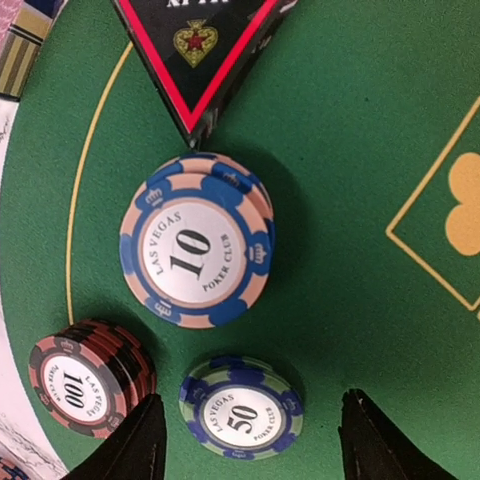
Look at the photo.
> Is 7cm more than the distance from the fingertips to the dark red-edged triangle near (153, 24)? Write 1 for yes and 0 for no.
0
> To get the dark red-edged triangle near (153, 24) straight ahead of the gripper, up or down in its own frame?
up
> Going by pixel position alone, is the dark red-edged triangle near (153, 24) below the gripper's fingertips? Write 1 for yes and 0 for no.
0
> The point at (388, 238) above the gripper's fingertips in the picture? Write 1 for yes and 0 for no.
1
